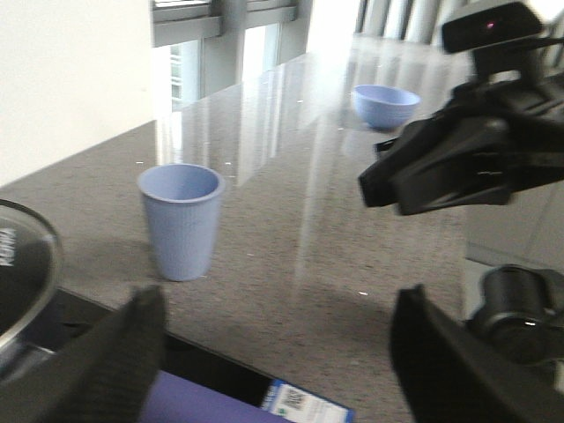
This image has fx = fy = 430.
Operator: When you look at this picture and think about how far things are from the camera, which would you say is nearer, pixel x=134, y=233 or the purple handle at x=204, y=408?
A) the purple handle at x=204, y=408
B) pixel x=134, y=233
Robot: A
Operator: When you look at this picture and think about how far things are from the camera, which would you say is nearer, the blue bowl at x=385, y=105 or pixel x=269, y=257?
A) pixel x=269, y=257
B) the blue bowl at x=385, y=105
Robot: A
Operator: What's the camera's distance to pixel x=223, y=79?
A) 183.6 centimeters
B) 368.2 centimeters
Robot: A
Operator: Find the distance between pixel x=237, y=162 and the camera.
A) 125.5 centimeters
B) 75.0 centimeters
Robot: B
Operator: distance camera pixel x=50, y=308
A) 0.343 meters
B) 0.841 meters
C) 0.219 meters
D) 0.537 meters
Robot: C
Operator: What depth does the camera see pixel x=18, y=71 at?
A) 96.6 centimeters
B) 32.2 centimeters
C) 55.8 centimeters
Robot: C
